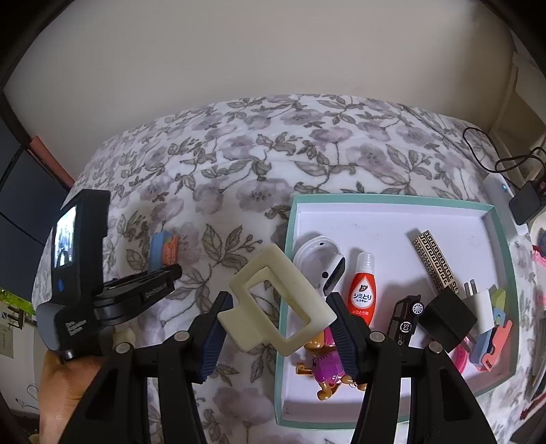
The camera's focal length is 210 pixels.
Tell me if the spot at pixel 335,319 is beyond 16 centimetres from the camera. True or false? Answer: false
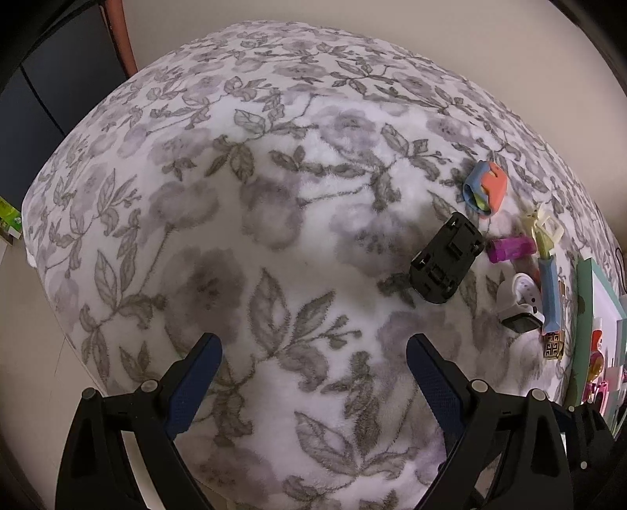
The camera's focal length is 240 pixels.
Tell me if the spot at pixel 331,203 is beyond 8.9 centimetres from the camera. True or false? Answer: true
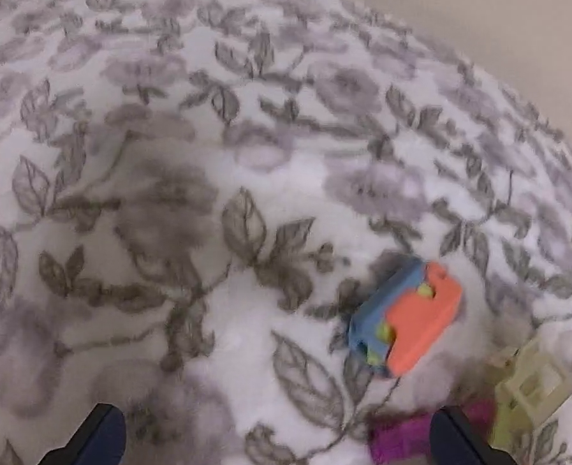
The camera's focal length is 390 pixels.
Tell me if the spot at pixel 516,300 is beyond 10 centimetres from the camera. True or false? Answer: true
